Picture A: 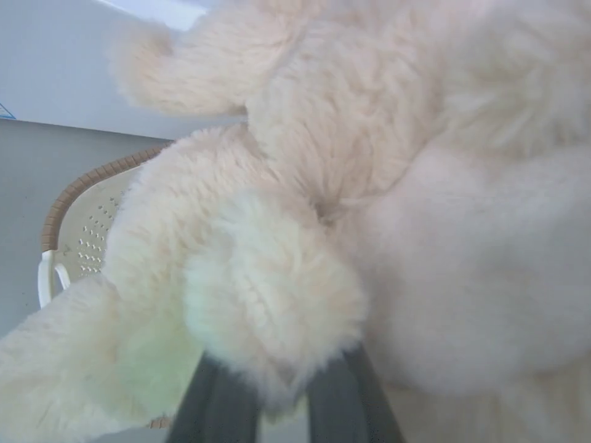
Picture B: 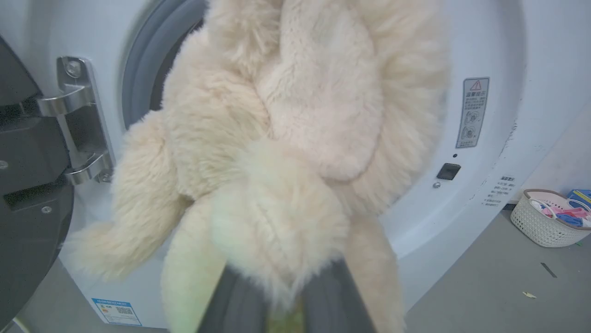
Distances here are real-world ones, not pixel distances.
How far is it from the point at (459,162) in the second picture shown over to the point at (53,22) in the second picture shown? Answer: 433 mm.
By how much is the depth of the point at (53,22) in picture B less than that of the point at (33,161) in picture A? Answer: 207 mm.
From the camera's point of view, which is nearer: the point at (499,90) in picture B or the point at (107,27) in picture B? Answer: The point at (107,27) in picture B.
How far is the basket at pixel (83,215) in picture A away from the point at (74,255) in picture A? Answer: 36 mm.
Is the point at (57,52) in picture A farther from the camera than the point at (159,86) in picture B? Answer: Yes.
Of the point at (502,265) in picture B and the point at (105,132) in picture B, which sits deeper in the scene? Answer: The point at (502,265) in picture B.
